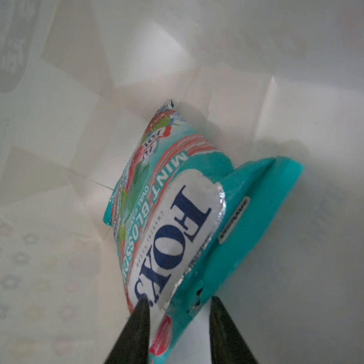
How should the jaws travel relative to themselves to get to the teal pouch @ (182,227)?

right by 0.4 centimeters, then up by 3.0 centimeters, then forward by 1.8 centimeters

